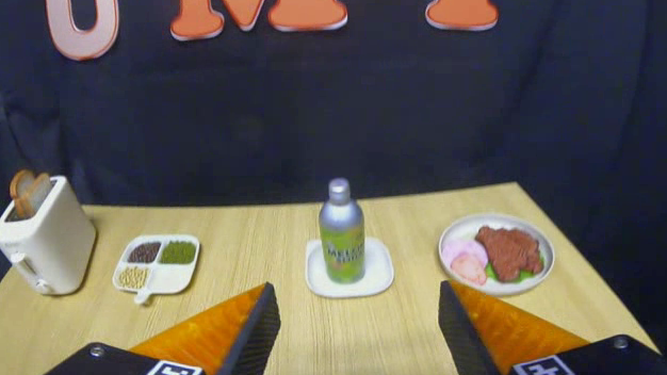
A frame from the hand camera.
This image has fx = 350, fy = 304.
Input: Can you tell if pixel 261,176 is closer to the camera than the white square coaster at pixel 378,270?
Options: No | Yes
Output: No
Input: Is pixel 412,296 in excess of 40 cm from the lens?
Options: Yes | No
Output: Yes
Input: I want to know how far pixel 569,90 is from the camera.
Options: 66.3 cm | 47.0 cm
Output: 66.3 cm
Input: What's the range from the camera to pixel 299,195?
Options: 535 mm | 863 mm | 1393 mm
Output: 863 mm
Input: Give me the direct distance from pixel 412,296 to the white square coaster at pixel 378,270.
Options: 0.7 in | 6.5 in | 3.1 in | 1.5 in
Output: 3.1 in
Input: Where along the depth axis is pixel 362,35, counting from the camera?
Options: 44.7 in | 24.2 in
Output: 24.2 in
